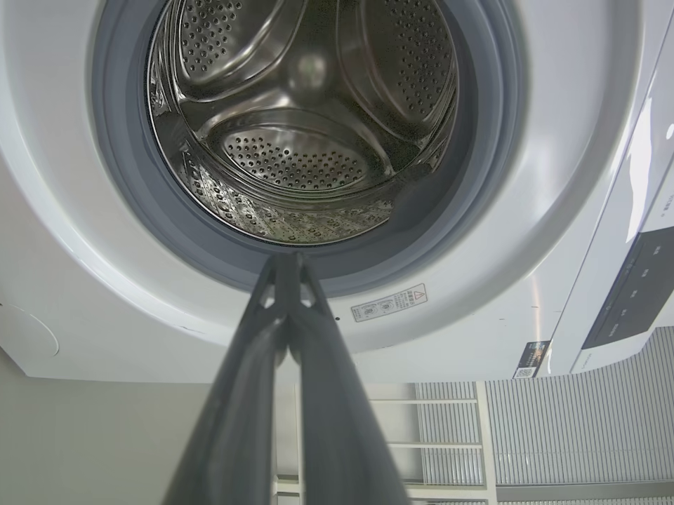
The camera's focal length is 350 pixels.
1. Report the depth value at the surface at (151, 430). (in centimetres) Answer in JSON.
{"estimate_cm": 79.6}
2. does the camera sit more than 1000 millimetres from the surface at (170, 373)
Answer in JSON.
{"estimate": false}
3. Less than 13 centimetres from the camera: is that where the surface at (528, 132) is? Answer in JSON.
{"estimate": false}
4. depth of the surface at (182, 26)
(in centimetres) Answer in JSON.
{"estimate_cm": 54.8}
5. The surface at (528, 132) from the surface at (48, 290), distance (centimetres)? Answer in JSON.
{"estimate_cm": 50.0}
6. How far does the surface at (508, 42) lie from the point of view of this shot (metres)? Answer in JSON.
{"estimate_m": 0.248}
